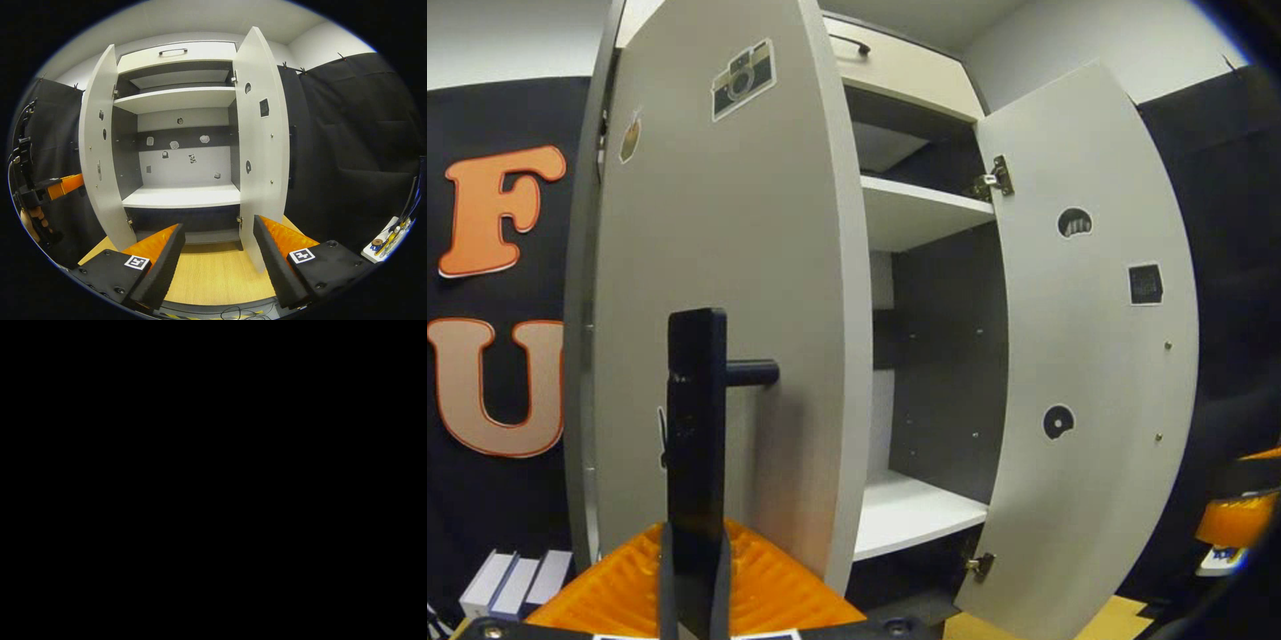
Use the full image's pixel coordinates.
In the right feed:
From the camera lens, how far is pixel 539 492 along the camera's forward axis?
0.357 meters

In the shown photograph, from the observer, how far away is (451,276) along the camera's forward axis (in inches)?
12.34

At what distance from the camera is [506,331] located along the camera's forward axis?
0.348 metres

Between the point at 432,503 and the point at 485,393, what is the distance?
0.711 ft

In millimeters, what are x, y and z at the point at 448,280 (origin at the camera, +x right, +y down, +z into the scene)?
(-449, -55, 314)

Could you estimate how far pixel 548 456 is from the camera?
367 mm

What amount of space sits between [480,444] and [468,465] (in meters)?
0.047

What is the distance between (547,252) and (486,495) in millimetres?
360

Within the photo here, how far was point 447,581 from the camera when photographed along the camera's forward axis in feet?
0.894

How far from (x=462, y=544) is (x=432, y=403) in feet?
0.775

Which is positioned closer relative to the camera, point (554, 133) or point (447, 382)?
point (447, 382)

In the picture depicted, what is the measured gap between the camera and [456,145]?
316 millimetres

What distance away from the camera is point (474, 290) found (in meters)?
0.329

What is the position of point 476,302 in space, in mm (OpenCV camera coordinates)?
(-410, -23, 331)

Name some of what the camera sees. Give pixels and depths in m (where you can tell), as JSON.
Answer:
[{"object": "small sticker", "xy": [743, 79]}, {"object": "short peg", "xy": [752, 373], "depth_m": 0.124}]

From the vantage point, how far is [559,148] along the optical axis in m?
0.383
